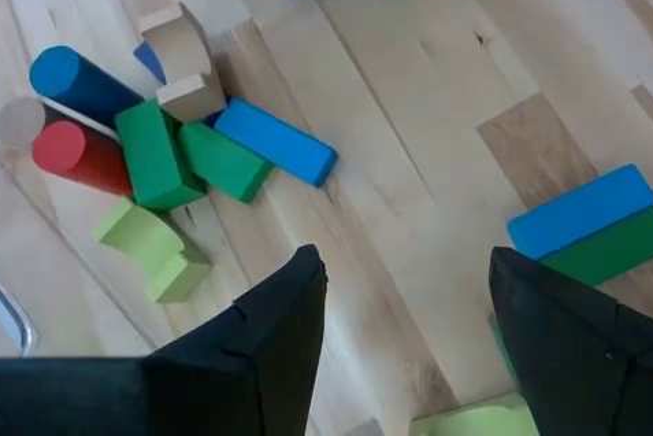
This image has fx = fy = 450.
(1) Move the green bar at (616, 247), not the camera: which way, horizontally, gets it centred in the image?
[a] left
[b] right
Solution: a
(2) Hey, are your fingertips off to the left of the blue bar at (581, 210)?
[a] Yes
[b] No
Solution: a
